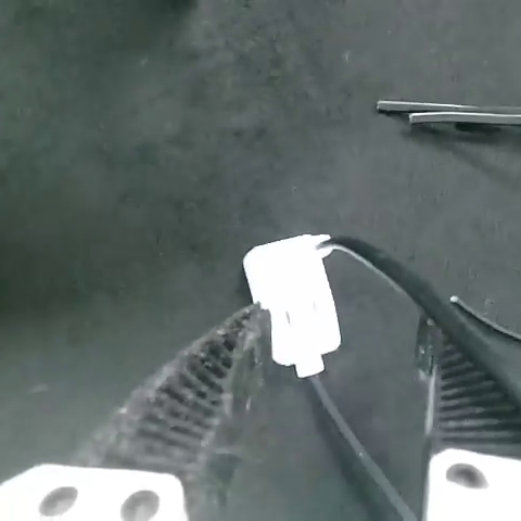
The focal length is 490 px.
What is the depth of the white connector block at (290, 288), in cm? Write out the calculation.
Actual size ≈ 5.9 cm
Edge pixels: (284, 240), (301, 377)
Size in pixels = √((301 − 284)² + (377 − 240)²) = 138 px
Distance from the camera = focal length × actual size ÷ size in pixels = 490 × 5.9 ÷ 138 = 20.9 cm
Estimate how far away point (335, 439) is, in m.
0.214
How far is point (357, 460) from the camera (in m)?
0.215
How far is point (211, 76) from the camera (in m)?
0.231
